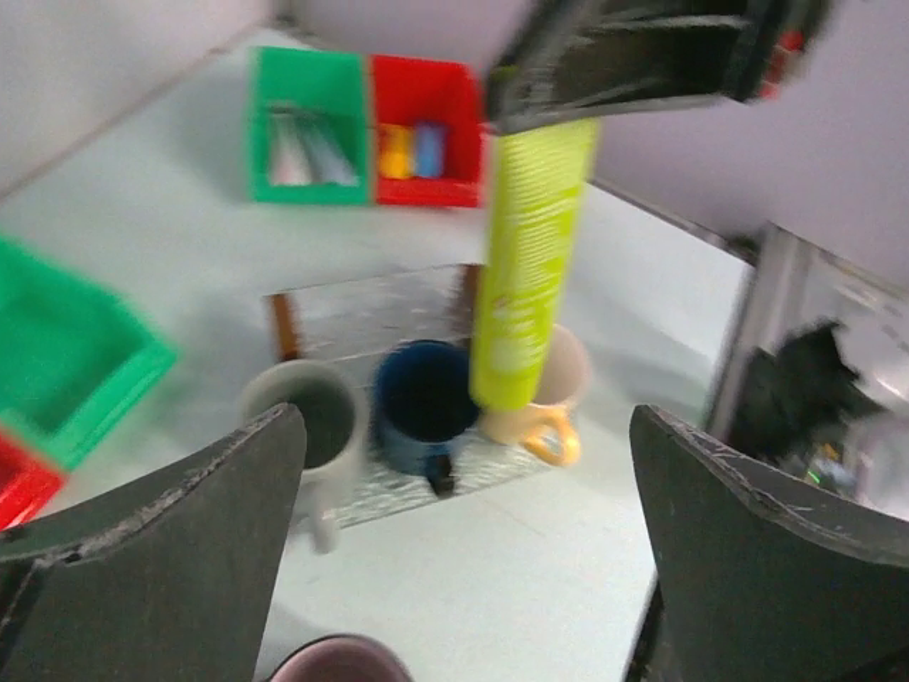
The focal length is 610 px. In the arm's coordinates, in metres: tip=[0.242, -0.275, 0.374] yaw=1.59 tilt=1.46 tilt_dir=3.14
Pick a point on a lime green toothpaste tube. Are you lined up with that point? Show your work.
Lime green toothpaste tube: pixel (544, 155)
Spot straight below the gripper: (387, 640)
Gap right in the picture ≈ 0.022 m
Gap up in the picture ≈ 0.081 m
Picture right, in the arm's axes = (cos(yaw), sin(yaw)) = (cos(1.59), sin(1.59)) = (-0.019, 1.000)
Picture up, in the arm's axes = (-sin(yaw), cos(yaw)) = (-1.000, -0.019)
Move = gap right × picture right + gap up × picture up = 0.022 × (-0.019, 1.000) + 0.081 × (-1.000, -0.019) = (-0.081, 0.020) m
New position = tip + move = (0.242, -0.275) + (-0.081, 0.020) = (0.161, -0.255) m
Distance to move = √((-0.081)² + 0.020²) = 0.083 m
Lined up (within 0.02 m)? 0.083 ≥ 0.02, so no
